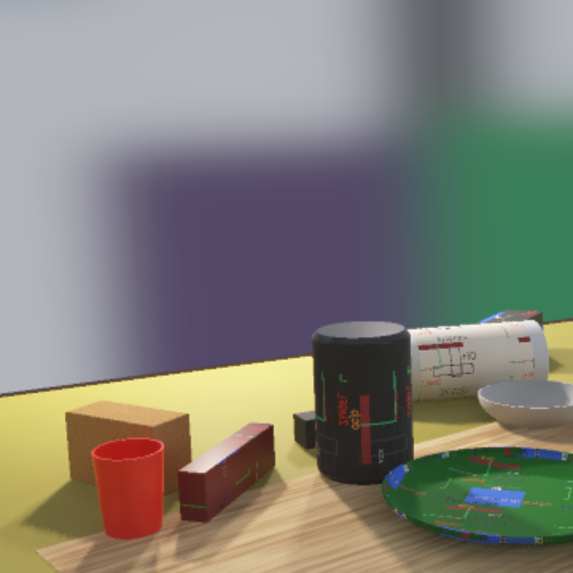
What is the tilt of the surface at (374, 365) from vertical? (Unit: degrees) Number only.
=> 0
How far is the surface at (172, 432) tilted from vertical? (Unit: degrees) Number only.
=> 0
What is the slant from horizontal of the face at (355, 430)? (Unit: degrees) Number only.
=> 90
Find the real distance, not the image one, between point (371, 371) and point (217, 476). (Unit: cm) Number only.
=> 13.2
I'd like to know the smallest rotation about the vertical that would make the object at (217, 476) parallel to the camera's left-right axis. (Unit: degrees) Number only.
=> 68
